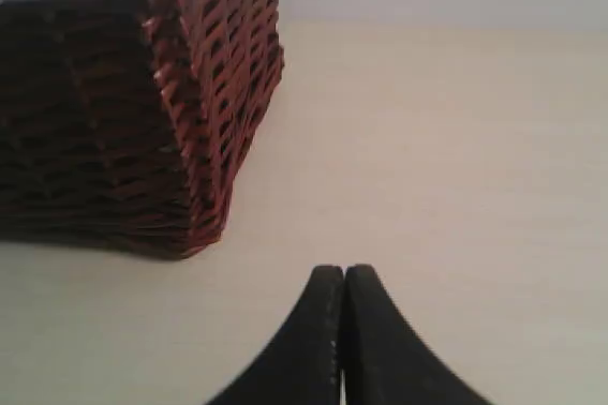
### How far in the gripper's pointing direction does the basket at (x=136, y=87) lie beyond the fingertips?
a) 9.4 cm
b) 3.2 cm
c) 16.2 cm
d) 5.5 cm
c) 16.2 cm

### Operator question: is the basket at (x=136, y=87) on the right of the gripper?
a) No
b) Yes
a) No

